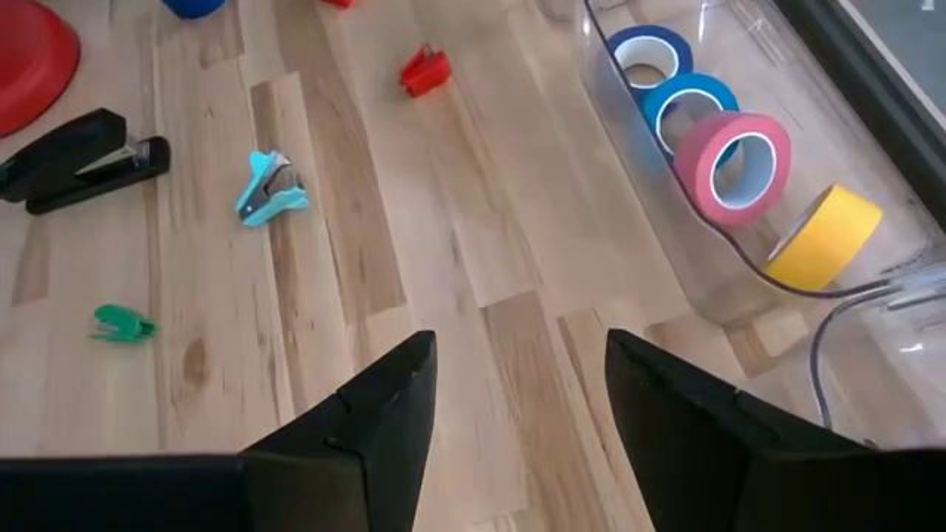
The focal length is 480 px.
Please say whether the blue tape roll located at 698,83 lies to the right of the robot's hand.
Yes.
The blue tape roll located at 698,83: does the gripper go up or down in its camera picture to point straight at it? Use a full sentence.
To line up on the blue tape roll located at 698,83, the camera view shows the gripper should go up.
Is the black stapler located at 83,161 to your left, gripper-wise?
Yes.
Forward distance along the gripper's pointing direction, fingertips to the black stapler located at 83,161? Use a full sentence.
For the fingertips to be even with the black stapler located at 83,161, the arm must advance 27.3 centimetres.
With 10 centimetres more along my pointing direction, would I still be short of the blue tape roll located at 698,83?
Yes.
vertical offset of the black stapler located at 83,161 from the tool axis in the gripper's own frame? Use a full sentence.
The up/down move of the end effector in its own frame that lines it up with the black stapler located at 83,161 is 0.3 centimetres up.
